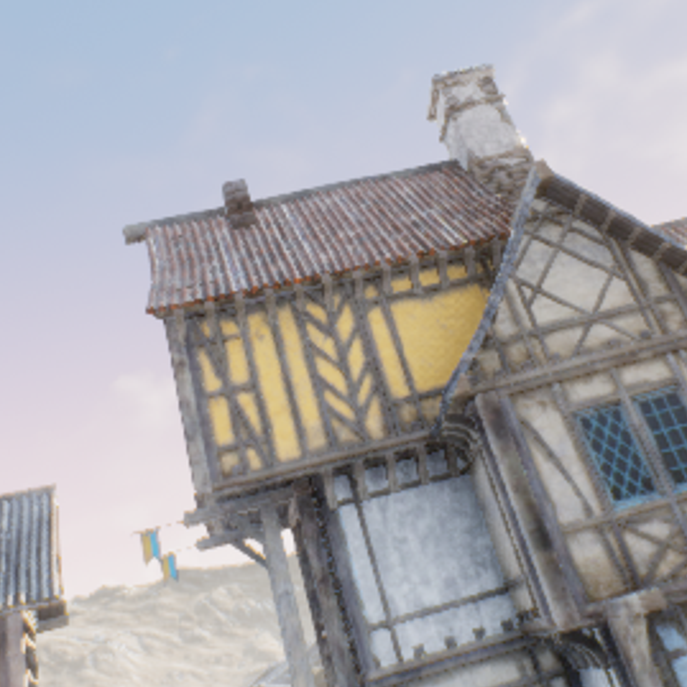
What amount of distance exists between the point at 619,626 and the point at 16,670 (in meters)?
13.5

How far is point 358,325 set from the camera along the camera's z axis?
46.4 feet

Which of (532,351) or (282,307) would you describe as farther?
(282,307)

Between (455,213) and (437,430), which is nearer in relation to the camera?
(437,430)

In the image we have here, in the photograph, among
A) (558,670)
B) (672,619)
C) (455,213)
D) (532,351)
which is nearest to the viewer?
(672,619)

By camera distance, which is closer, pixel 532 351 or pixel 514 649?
pixel 532 351

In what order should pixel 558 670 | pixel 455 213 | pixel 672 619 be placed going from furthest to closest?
pixel 455 213 → pixel 558 670 → pixel 672 619

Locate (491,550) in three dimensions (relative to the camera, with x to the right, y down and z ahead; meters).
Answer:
(2.26, 3.07, 13.70)

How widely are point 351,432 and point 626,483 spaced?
413 cm

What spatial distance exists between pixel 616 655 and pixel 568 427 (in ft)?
9.06

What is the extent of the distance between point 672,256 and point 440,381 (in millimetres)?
4111

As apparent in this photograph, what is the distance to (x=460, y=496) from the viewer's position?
45.7 feet

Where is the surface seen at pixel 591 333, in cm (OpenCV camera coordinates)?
(361, -25, 1241)

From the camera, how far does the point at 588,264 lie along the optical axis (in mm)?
12775

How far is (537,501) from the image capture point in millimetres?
11589

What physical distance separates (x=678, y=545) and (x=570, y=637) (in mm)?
1816

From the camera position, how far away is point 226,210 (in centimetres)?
1666

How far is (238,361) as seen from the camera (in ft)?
45.2

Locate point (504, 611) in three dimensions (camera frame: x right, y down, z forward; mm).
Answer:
(2371, 3869, 13414)

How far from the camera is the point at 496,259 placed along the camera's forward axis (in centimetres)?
1470

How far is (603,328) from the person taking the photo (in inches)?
490

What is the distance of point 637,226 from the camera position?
12.4 metres

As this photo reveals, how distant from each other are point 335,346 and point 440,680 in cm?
509
